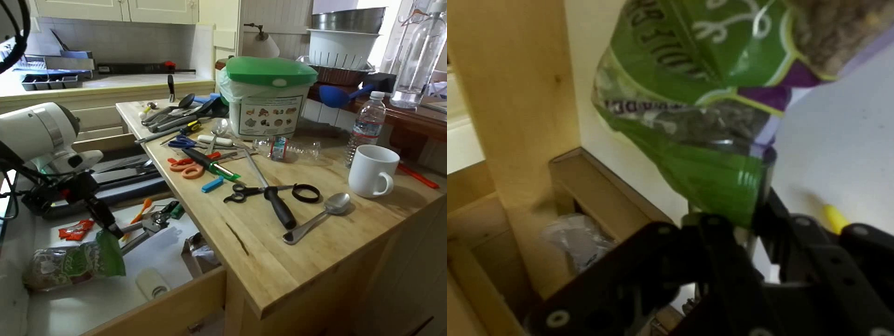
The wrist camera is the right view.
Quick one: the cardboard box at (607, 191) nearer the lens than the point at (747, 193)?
Nope.
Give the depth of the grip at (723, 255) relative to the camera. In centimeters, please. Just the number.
9.8
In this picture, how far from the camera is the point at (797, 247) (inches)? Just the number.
4.3
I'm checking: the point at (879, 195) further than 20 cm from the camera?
Nope.
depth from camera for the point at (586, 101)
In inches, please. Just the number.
13.4
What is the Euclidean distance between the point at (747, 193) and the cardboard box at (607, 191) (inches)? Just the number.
9.8
